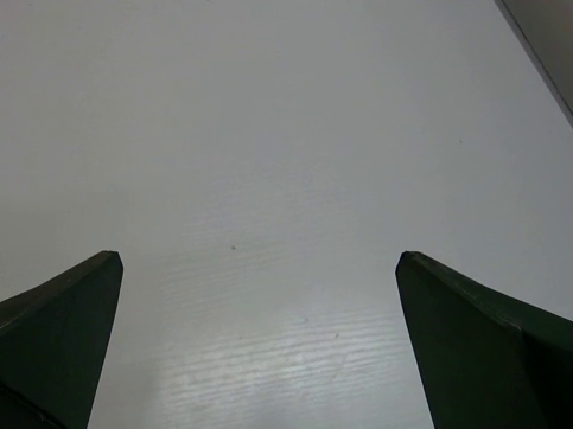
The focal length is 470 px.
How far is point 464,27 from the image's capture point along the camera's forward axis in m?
0.443

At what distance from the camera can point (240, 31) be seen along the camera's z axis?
38.8cm

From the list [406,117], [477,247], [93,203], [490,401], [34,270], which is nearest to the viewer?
[490,401]

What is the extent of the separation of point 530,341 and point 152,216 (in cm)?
25.8

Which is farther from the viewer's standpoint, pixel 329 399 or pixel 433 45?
pixel 433 45

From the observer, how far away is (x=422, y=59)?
0.413m

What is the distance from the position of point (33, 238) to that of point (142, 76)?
14.6 centimetres

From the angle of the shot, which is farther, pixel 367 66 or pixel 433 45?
pixel 433 45

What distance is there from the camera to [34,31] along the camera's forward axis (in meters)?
0.350

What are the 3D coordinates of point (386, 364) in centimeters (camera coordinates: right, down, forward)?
(6.1, 9.2, 29.1)

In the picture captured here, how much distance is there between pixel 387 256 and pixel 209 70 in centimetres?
19.7

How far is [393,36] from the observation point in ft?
1.375

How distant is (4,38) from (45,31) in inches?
1.20

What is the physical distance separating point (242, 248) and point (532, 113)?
28.6cm

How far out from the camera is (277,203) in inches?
12.77

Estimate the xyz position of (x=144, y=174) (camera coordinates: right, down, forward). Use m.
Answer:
(-0.098, -0.027, 0.315)

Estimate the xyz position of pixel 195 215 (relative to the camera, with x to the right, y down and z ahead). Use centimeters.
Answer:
(-6.1, 0.0, 30.9)

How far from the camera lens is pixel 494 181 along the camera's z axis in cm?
36.9

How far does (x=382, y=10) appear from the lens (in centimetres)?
43.2

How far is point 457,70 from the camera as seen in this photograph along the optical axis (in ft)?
1.364

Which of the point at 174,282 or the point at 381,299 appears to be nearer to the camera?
the point at 174,282

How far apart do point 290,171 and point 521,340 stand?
263 mm

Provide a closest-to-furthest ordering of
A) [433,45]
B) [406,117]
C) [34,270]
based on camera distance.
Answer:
[34,270] < [406,117] < [433,45]
